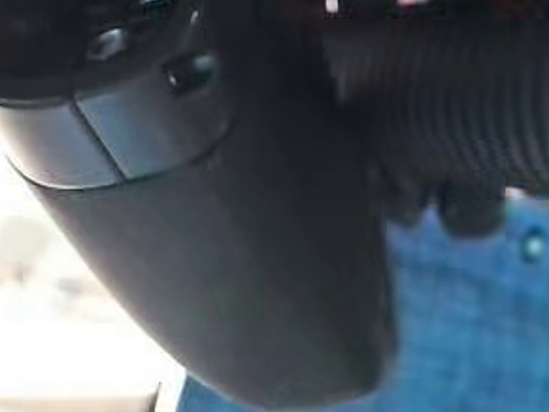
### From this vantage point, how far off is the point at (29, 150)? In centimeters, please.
6cm

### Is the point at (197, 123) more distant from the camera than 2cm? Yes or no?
yes

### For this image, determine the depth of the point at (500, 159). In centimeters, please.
7cm

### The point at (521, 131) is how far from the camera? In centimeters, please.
6cm

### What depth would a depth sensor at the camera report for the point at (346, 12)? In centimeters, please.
9cm

